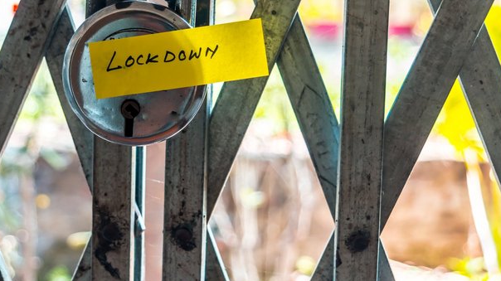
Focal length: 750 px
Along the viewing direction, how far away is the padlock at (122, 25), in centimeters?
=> About 32.9cm.
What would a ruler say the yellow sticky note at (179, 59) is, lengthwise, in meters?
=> About 0.075m.
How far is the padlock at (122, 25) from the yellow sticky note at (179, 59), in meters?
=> About 0.029m.
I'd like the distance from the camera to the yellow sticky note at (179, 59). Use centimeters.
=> About 32.7cm.
